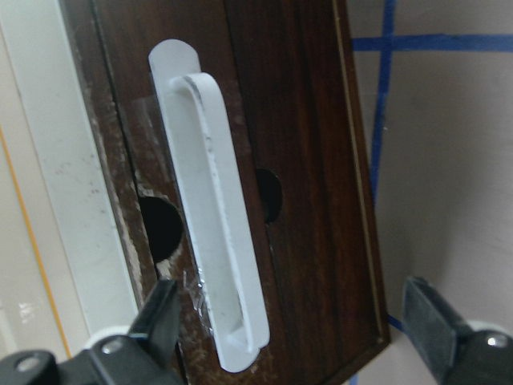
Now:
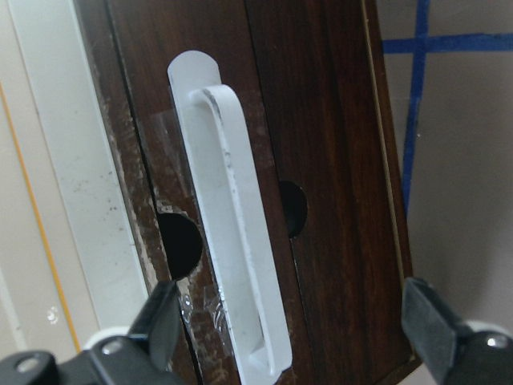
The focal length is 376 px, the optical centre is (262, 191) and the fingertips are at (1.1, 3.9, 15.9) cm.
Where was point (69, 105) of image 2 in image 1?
[51, 87]
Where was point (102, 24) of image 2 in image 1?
[84, 9]
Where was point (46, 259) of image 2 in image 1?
[28, 240]
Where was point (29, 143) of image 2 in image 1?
[10, 125]
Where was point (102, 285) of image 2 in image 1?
[83, 266]
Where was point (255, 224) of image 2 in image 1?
[234, 206]
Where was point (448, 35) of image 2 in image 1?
[412, 35]
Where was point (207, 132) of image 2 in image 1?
[187, 119]
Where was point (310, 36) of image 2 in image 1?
[285, 31]
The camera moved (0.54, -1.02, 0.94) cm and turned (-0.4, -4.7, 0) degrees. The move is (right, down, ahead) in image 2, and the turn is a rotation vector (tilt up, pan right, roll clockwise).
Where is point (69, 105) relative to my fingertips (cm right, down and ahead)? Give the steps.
In image 1: (51, 87)
Lens distortion: small
Corrected for the turn = (51, 87) rotated by (0.4, 4.7, 0) degrees = (90, 88)
Shift in x = 90 - 69 = 21 px
Pixels from centre = 90 - 262 = -172 px
Depth = (focal length * move right - pixels from centre * move ahead) / shift = (376 * 0.54 - (-172) * 0.94) / 21 = (203.04 - (-161.68)) / 21 = 364.72 / 21 = 17.4 cm
Right of the camera = (x - centre x) * depth / focal length = (69 - 262) * 17.4 / 376 = -8.9 cm
Down from the camera = (y - centre y) * depth / focal length = (105 - 191) * 17.4 / 376 = -4.0 cm
From the fingertips = (right, down, depth) - fingertips = (-8.9, -4.0, 17.4) - (1.1, 3.9, 15.9) = (-10.0, -7.9, 1.5) cm
Between the fingers? no
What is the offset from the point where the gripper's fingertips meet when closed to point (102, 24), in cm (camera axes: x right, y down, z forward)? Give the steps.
In image 1: (84, 9)
Lens distortion: small
Corrected for the turn = (84, 9) rotated by (0.4, 4.7, 0) degrees = (120, 12)
Shift in x = 120 - 102 = 18 px
Pixels from centre = 120 - 262 = -142 px
Depth = (focal length * move right - pixels from centre * move ahead) / shift = (376 * 0.54 - (-142) * 0.94) / 18 = (203.04 - (-133.48)) / 18 = 336.52 / 18 = 18.7 cm
Right of the camera = (x - centre x) * depth / focal length = (102 - 262) * 18.7 / 376 = -8.0 cm
Down from the camera = (y - centre y) * depth / focal length = (24 - 191) * 18.7 / 376 = -8.3 cm
From the fingertips = (right, down, depth) - fingertips = (-8.0, -8.3, 18.7) - (1.1, 3.9, 15.9) = (-9.1, -12.2, 2.8) cm
Between the fingers? no
